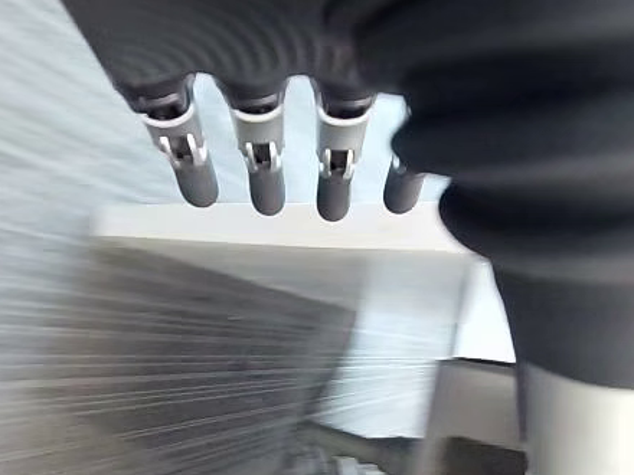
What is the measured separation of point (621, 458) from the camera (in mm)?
197

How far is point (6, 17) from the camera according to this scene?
662 mm

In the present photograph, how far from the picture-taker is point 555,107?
0.245ft

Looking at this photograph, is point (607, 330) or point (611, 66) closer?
point (611, 66)

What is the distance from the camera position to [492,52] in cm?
6.2

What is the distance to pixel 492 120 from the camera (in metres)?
0.080

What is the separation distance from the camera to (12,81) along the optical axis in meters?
0.668

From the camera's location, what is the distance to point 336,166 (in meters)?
0.173

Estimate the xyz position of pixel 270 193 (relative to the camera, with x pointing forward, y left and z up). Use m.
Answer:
(0.194, 0.020, 0.019)

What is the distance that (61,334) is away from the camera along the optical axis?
72.4 cm

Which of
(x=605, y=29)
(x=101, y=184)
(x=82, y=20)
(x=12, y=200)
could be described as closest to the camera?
(x=605, y=29)

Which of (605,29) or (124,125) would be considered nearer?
(605,29)

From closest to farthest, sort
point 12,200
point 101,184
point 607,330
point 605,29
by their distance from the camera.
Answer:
1. point 605,29
2. point 607,330
3. point 12,200
4. point 101,184

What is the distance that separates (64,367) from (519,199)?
0.817 meters

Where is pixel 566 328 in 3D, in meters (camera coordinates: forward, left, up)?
(0.117, -0.070, -0.025)

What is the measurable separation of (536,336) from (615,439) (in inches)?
4.67

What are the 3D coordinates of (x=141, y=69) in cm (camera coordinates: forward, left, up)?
(9.3, 3.5, 3.4)

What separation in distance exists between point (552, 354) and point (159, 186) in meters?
0.869

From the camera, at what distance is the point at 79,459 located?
0.750 m

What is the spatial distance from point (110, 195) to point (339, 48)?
2.682ft

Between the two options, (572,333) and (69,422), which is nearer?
(572,333)

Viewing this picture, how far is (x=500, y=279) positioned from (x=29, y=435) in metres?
0.805

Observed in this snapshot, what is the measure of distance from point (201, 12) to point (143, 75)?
0.025 m
